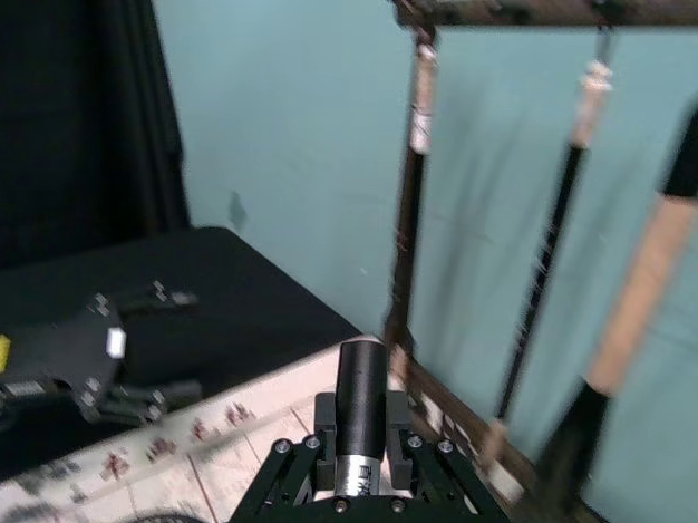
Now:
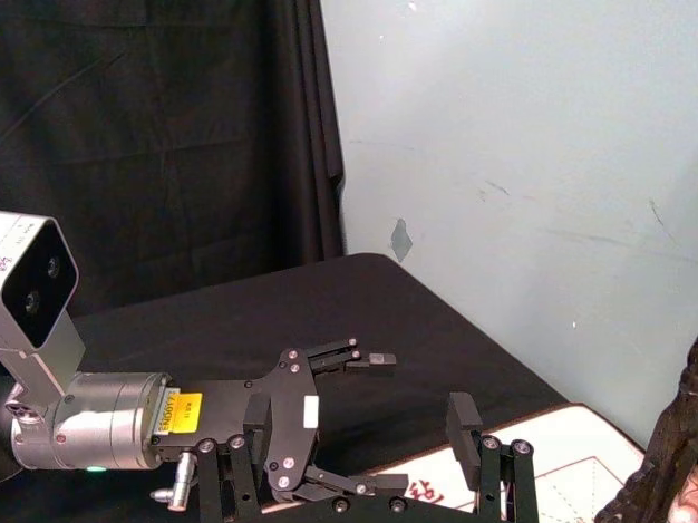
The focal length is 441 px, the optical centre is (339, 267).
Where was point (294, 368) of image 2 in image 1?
[105, 312]
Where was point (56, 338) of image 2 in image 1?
out of view
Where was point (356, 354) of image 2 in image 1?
[162, 297]
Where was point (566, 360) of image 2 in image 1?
[362, 301]
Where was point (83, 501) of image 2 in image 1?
out of view
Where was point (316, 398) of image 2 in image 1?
[120, 331]
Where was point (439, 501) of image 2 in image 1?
[252, 417]
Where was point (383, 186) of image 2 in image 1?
[218, 161]
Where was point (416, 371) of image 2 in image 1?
[243, 322]
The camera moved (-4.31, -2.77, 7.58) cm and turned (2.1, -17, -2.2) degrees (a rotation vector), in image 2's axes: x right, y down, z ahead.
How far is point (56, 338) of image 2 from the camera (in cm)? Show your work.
In image 1: out of view, so can't triangulate
Estimated depth ~ 19.9 cm
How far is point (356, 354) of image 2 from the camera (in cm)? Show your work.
In image 1: (162, 297)
Lens distortion: small
With the camera's turn undone = (162, 297) rotated by (-2.1, 17, 2.2) degrees = (300, 307)
Parallax in x = 300 - 356 = -56 px
Pixels from centre = 300 - 339 = -39 px
Depth = (focal length * move right - pixels from centre * move ahead) / parallax = (441 * (-4.31) - (-39) * 7.58) / (-56) = (-1900.71 - (-295.62)) / (-56) = -1605.09 / (-56) = 28.7 cm
